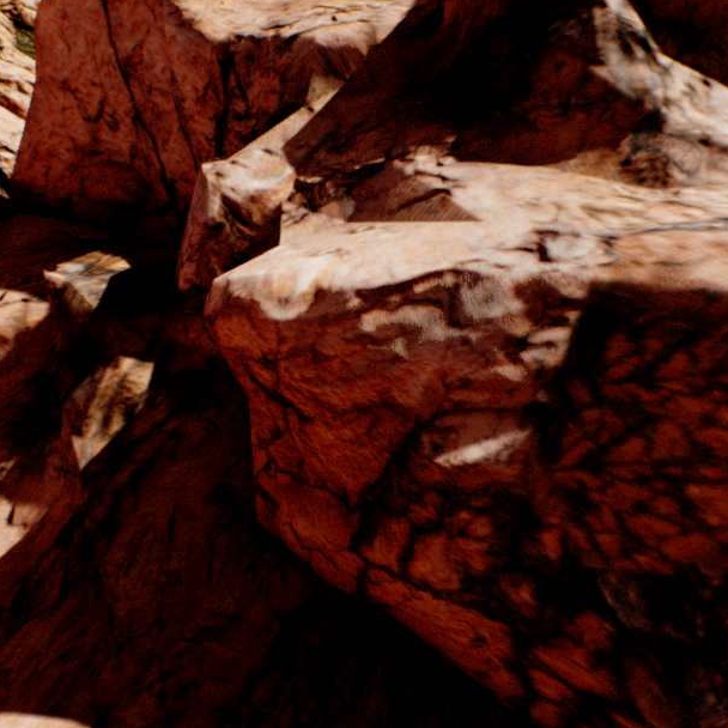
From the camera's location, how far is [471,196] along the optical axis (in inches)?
334

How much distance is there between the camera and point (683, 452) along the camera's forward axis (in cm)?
465

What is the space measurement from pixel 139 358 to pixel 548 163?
11831 millimetres

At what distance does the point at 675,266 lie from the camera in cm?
552

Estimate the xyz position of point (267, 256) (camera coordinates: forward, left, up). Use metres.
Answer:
(8.74, 2.20, 2.44)

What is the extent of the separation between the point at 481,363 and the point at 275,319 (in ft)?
10.9

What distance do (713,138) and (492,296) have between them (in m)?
6.64

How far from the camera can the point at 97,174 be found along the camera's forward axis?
1959 centimetres

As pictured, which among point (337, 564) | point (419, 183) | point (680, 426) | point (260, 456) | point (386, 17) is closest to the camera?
point (680, 426)

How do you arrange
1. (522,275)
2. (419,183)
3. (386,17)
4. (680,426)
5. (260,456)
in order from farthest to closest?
(386,17)
(419,183)
(260,456)
(522,275)
(680,426)

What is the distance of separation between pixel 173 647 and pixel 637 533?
8.30m

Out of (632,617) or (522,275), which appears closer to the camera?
(632,617)

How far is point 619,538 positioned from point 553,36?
38.5 ft

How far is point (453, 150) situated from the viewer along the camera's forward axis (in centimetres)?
1030

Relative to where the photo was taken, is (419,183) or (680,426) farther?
(419,183)

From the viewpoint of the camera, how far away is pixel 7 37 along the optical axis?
102ft

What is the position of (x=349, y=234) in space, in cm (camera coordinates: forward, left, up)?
(934, 37, 314)

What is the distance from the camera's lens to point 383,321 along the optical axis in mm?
6019

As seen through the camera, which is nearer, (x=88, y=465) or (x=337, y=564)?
(x=337, y=564)

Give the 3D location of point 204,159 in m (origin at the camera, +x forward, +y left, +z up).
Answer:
(16.17, 6.75, 8.59)

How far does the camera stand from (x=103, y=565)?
8340 millimetres

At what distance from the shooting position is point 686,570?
4.49 metres

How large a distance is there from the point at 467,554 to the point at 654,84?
10.9 meters
